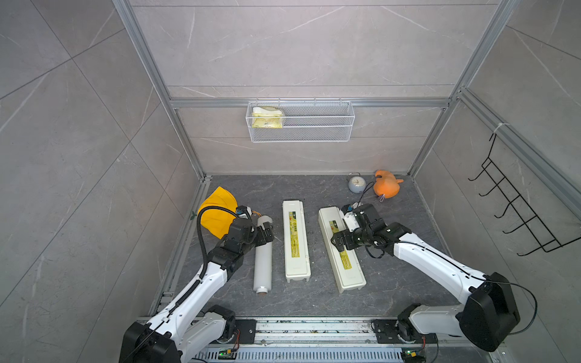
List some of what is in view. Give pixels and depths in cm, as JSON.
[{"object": "yellow wipes packet", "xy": [263, 117], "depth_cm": 88.9}, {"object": "black wire hook rack", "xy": [531, 225], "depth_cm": 65.2}, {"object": "white wire mesh basket", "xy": [337, 124], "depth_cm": 89.6}]
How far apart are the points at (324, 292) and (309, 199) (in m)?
0.451
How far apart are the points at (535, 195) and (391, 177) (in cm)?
54.9
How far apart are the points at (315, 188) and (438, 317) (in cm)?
74.4
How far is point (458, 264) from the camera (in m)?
0.474
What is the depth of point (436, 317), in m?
0.546
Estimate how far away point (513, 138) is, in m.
0.671
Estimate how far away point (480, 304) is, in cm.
39.9
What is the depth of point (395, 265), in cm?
90.5
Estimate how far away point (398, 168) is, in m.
1.252
